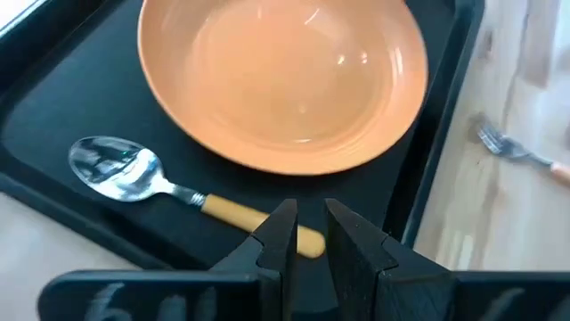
**Question:** Tell me whether the jaws would still fall short of the spoon located at x=118, y=166 once pushed 20 centimeters along their axis. (yes/no)
**Answer:** No

**Question:** Tell me whether the jaws would still fall short of the fork located at x=501, y=145 once pushed 10 centimeters along their axis. (yes/no)
**Answer:** Yes

**Question:** Tell me whether the jaws would still fall short of the tray located at x=76, y=93 once pushed 9 centimeters along their axis. (yes/no)
**Answer:** Yes

**Question:** What lateral correction lines the TCP up with the tray located at x=76, y=93?
**Answer:** Left by 18.3 centimeters

**Question:** I need to center on the spoon located at x=118, y=166. Shift left or right?
**Answer:** Left

